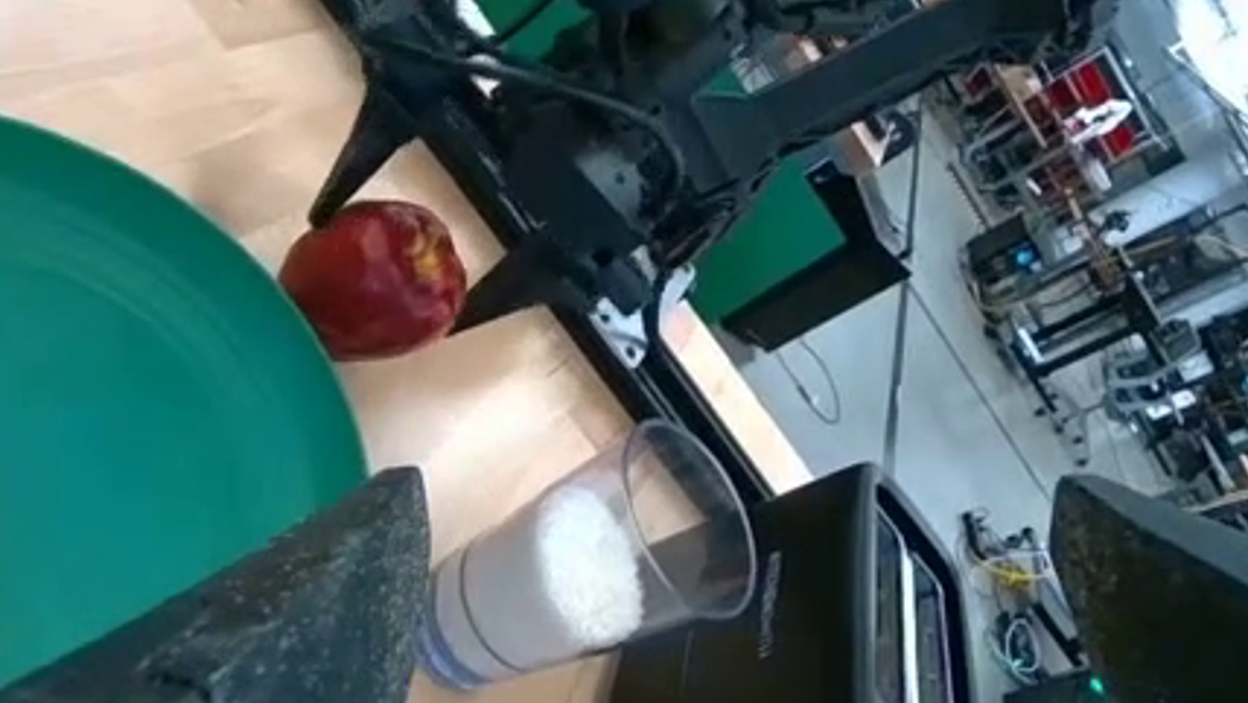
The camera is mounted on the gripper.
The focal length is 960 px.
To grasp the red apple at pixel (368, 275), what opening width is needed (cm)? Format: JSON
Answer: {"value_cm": 7.4}
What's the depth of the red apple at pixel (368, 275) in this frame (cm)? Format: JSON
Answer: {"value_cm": 41.0}
